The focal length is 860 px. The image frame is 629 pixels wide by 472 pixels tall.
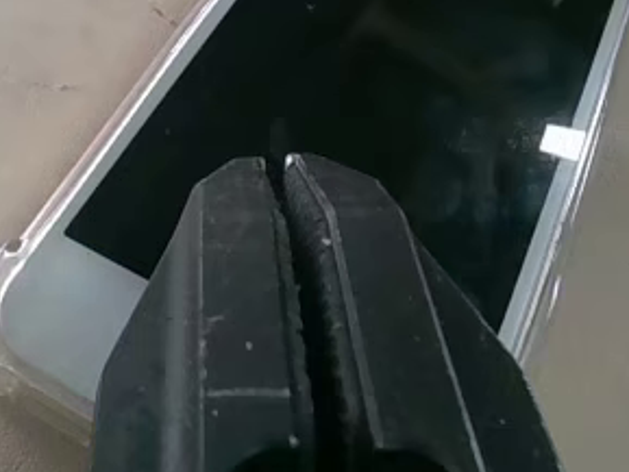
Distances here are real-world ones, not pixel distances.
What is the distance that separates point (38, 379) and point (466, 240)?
58 mm

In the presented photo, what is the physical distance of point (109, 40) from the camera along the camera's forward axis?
12.2 centimetres

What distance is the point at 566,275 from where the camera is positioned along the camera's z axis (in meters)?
0.12

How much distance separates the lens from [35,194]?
0.350ft

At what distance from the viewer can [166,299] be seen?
0.07 metres

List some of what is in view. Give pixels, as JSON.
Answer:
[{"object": "clear plastic phone case", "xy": [1, 331]}]

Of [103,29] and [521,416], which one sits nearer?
[521,416]

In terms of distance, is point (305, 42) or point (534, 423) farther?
point (305, 42)

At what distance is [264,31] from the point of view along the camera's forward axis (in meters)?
0.13

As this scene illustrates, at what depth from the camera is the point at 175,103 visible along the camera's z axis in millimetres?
116

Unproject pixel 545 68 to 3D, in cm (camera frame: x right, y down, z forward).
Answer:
(3.5, -2.6, 13.4)

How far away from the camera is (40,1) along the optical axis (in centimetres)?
12.2

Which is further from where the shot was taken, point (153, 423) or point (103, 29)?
point (103, 29)

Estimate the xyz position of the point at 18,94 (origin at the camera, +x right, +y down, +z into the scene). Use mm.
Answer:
(-41, -19, 113)

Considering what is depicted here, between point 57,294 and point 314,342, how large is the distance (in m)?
0.04

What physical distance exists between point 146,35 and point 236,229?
5.4 cm

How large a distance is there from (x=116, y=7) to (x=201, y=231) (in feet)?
0.19

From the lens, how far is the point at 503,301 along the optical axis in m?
0.11
